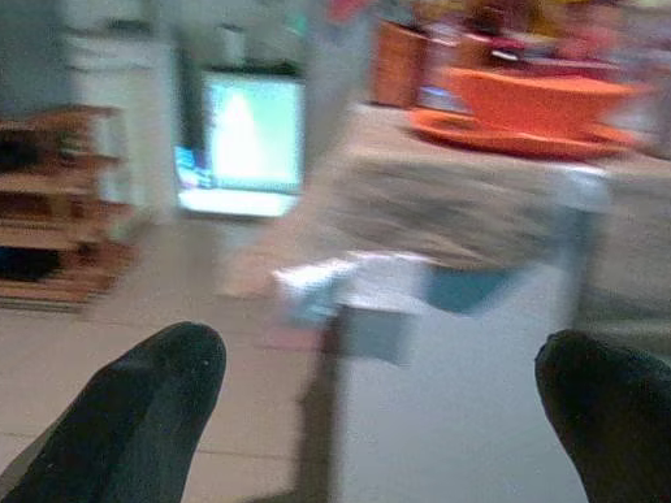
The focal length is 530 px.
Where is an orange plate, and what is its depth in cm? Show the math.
Position in the image: (454, 129)
Opposite edges: (412, 126), (628, 148)
Size in the image = √((628 - 412)² + (148 - 126)²) = 217 px
True size ≈ 20.3 cm
Distance from the camera = focal length · true size / size in the image = 530 · 20.3 / 217 = 49.6 cm
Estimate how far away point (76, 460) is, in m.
0.06
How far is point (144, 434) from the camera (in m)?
0.07
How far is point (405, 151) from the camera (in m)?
0.47
